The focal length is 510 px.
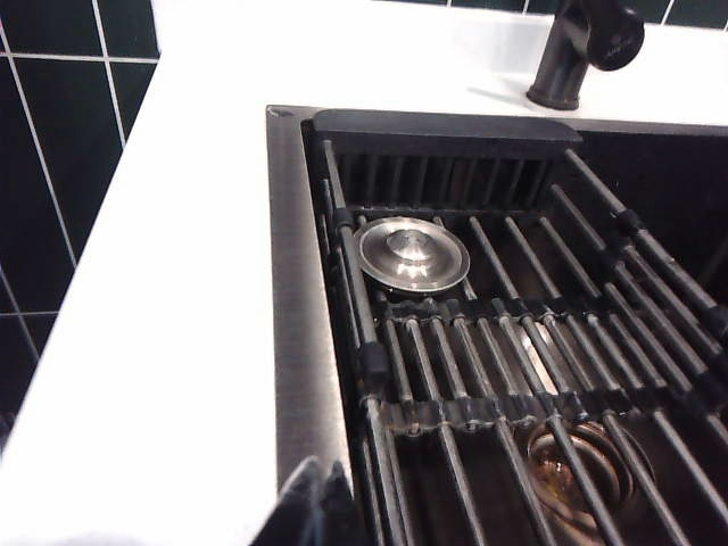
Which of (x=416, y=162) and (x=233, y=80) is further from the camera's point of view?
(x=233, y=80)

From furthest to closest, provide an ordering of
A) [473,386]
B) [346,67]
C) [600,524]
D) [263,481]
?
[346,67] > [473,386] > [600,524] > [263,481]

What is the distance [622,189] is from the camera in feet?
1.55

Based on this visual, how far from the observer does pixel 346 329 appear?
0.818 feet

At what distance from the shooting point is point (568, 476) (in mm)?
268

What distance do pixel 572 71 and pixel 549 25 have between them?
8.5 centimetres

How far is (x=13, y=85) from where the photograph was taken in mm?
455

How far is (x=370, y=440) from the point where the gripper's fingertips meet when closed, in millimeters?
117

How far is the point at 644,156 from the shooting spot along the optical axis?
0.45 metres

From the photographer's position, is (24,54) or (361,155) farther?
(24,54)

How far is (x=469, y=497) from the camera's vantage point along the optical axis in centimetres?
24.1

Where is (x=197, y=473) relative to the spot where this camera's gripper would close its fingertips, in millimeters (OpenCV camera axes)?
(-46, 25, 69)

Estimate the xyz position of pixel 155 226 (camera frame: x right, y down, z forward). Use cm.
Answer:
(-11.1, -2.4, 26.3)

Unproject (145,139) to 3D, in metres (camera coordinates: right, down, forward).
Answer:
(-0.148, -0.087, 0.336)

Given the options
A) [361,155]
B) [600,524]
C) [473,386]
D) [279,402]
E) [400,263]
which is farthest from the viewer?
[361,155]

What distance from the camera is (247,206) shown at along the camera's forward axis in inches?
11.29

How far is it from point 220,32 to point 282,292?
33.3cm

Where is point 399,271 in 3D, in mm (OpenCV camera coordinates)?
(18, -2, 350)

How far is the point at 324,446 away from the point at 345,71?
0.40 meters

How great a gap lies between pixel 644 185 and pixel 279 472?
0.44 meters

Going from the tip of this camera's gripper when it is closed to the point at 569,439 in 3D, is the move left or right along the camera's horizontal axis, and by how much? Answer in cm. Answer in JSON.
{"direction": "right", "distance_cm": 11.2}

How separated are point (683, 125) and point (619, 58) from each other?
0.400ft

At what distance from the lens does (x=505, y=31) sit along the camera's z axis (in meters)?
0.50

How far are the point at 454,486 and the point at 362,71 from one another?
382 millimetres

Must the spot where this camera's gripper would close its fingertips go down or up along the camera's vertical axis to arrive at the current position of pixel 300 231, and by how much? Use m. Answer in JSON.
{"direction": "up", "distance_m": 0.060}

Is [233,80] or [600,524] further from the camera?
[233,80]

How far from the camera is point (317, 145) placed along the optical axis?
0.37 meters
